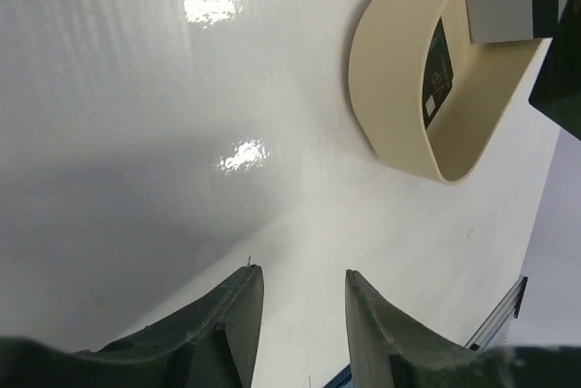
Which half of the picture (left or right) would you mask so that the black card at (437,78) disappears?

right

Which answer, left or right, is the true side of the gripper where the black card at (437,78) sits in the camera view?

right

